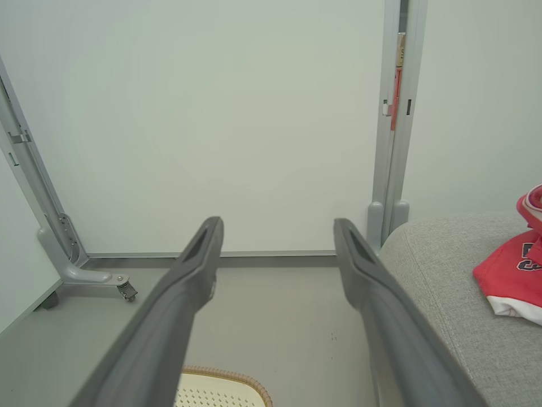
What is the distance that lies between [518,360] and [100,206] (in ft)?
3.185

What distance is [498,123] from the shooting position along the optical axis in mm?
634

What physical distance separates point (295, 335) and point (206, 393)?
0.266 metres

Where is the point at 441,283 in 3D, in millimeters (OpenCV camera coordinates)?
(209, 98, 335)

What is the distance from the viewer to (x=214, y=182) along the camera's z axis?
774mm

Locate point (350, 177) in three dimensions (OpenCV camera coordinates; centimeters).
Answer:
(21.0, -6.8, 73.0)

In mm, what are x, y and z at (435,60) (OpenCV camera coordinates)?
(359, -312, 595)

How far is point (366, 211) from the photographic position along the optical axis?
30.26 inches

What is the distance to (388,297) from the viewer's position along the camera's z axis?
0.072 m

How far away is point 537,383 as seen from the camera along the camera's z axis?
213 mm

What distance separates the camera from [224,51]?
628 millimetres

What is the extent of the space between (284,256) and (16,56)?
0.933 m

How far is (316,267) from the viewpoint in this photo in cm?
87.7

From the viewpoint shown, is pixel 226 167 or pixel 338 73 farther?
pixel 226 167

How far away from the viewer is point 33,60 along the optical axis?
0.670 m

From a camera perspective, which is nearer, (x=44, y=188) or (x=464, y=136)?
(x=464, y=136)

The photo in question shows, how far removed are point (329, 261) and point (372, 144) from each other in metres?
0.397

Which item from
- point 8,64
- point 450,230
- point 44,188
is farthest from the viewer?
point 44,188

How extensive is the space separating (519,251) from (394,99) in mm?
448

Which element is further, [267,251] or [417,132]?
[267,251]

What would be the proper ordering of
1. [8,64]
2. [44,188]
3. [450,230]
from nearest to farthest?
1. [450,230]
2. [8,64]
3. [44,188]

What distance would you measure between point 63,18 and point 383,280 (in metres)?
0.882

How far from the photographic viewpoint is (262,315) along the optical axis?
0.729 m
